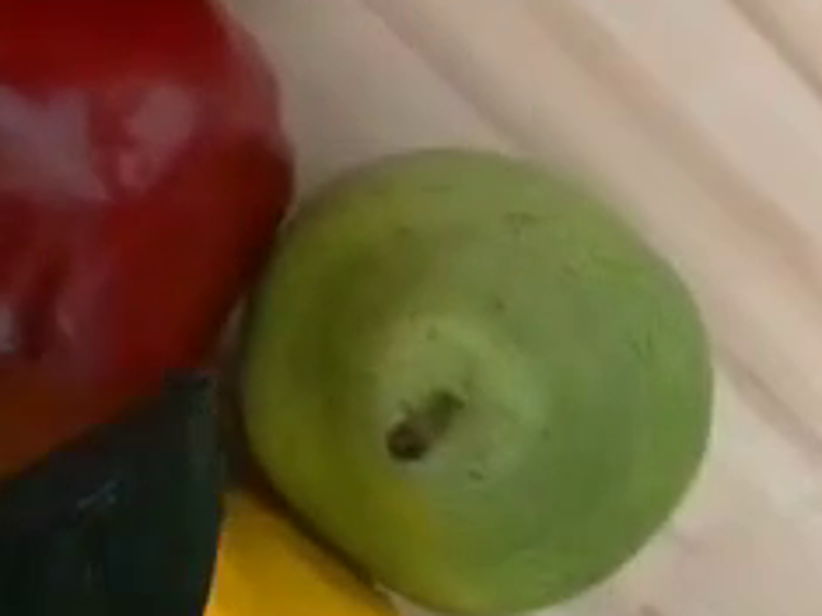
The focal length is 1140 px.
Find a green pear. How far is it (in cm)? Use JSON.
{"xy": [477, 386], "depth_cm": 14.6}
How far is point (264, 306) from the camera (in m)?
0.180
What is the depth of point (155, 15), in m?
0.170
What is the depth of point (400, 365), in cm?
14.8
